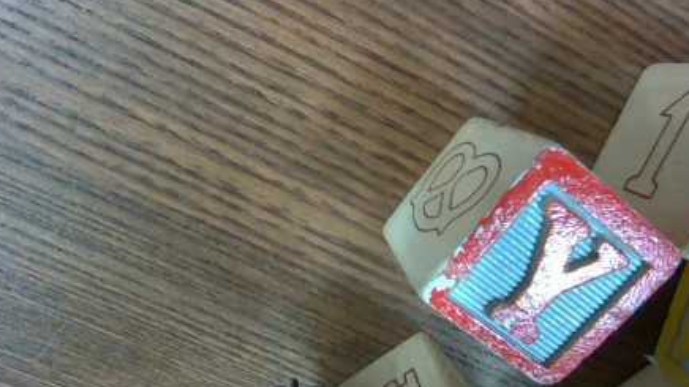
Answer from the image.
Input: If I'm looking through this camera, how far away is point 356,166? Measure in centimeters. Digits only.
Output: 10.3
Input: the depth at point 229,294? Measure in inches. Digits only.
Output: 4.2
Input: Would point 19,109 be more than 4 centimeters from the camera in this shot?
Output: Yes
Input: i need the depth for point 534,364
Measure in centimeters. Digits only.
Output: 8.4
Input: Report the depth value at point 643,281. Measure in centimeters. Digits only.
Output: 8.2
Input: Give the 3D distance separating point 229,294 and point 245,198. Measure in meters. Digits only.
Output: 0.022
